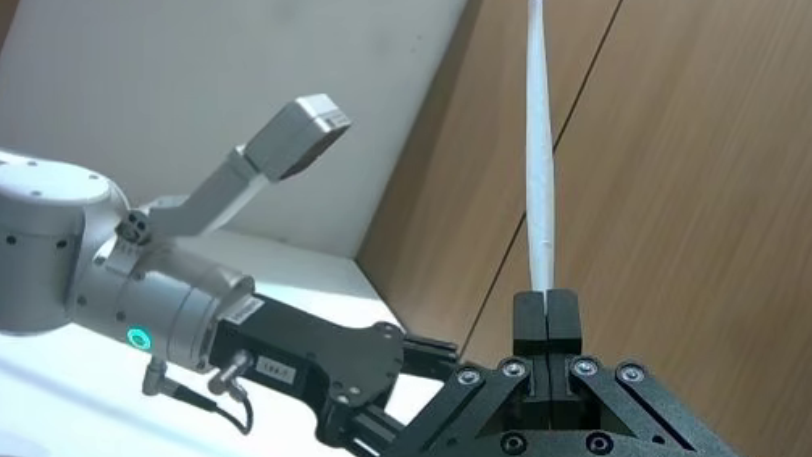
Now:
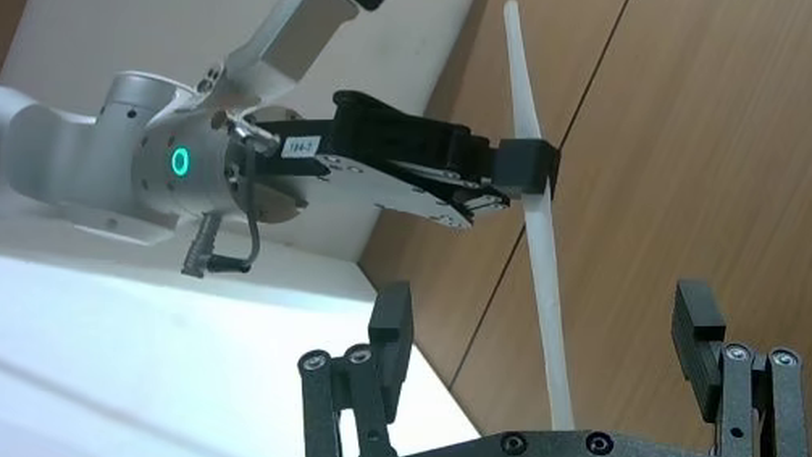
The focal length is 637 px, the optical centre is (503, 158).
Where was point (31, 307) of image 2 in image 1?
hidden
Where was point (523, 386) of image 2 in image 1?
hidden
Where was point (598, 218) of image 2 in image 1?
[596, 211]
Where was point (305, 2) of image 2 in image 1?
moved
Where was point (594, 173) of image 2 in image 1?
[592, 166]
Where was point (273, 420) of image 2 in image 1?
[272, 414]
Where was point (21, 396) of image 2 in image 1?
[18, 391]
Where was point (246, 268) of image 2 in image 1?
moved
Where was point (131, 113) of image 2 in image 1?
moved
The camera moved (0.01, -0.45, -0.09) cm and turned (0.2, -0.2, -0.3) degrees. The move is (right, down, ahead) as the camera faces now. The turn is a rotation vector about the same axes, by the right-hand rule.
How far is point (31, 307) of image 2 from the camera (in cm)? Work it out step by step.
Same point in image 1: hidden, so can't triangulate
Depth: about 57.4 cm
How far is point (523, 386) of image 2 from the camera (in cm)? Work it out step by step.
Same point in image 1: hidden, so can't triangulate
Depth: about 68.5 cm
